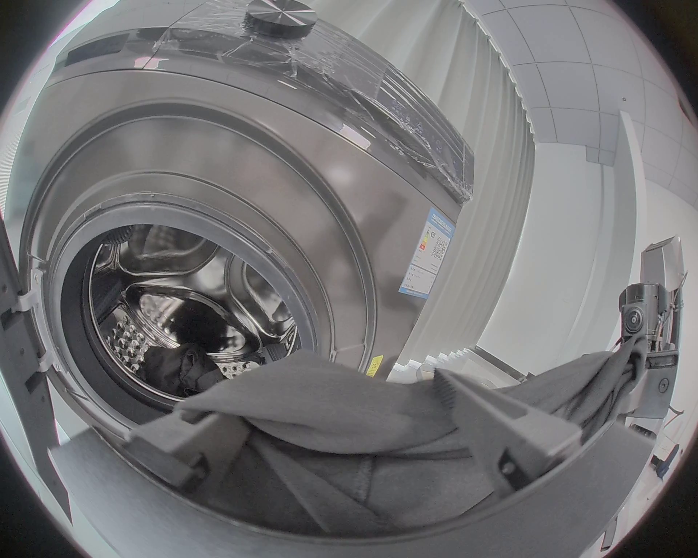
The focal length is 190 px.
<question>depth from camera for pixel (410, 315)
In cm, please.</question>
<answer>25.0 cm.</answer>
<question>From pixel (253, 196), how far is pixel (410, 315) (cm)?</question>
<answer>23.0 cm.</answer>
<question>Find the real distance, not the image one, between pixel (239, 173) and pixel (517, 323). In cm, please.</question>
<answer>252.3 cm.</answer>
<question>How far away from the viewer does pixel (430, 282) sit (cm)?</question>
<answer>24.9 cm.</answer>
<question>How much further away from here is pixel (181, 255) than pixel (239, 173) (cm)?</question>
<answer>19.7 cm.</answer>
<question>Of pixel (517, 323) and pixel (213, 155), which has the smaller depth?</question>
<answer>Pixel (213, 155).</answer>
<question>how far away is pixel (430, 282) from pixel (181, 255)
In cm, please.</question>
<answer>47.2 cm.</answer>
